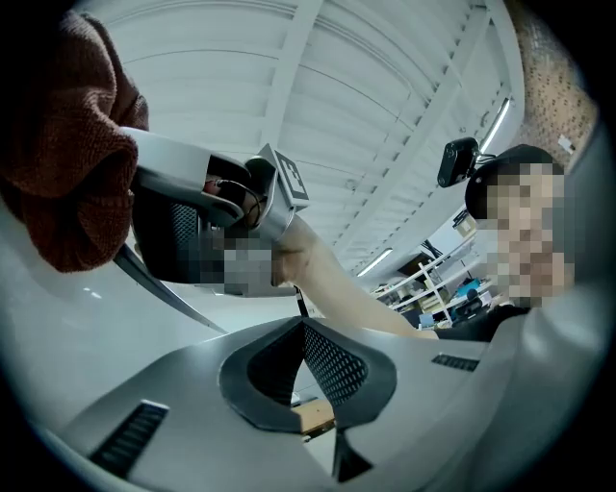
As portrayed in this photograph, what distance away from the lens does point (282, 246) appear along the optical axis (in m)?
0.143

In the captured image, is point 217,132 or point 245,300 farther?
point 245,300

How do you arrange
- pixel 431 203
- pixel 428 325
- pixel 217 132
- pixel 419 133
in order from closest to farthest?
1. pixel 217 132
2. pixel 419 133
3. pixel 428 325
4. pixel 431 203

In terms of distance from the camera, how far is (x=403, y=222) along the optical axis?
2908 mm

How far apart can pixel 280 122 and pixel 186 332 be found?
362.6cm

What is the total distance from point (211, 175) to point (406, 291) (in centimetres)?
424.3

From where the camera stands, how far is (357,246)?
319.9 cm

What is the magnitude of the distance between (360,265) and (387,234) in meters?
1.486

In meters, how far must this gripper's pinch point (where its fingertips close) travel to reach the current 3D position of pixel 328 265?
0.062

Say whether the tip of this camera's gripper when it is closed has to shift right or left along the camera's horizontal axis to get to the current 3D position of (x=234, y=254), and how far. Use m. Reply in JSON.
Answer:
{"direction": "left", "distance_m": 0.070}

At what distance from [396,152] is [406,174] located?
1.725 feet

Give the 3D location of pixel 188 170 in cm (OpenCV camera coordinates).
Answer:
(-9.3, -5.7, 8.9)

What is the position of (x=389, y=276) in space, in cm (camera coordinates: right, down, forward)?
(326.2, 133.5, 511.2)

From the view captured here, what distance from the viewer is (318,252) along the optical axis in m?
0.160

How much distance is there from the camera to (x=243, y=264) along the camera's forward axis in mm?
119

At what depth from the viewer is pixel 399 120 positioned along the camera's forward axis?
1062 millimetres

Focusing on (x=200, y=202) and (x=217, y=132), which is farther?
(x=217, y=132)

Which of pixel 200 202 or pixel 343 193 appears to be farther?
pixel 343 193

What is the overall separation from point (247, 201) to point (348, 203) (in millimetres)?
1984

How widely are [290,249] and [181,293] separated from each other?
3.743 meters

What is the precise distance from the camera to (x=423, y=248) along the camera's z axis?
4919 millimetres

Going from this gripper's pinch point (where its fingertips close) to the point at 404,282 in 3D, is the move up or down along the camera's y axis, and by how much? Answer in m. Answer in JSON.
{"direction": "down", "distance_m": 0.862}

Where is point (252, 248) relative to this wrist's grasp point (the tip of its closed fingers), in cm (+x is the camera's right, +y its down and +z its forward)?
(-5.5, -4.8, 1.4)

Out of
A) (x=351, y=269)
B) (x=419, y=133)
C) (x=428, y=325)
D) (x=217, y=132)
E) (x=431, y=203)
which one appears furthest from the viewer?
(x=351, y=269)

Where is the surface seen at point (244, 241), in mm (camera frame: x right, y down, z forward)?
(-53, 0, 122)

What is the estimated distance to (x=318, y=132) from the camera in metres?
1.055

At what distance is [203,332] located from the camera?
87.61 inches
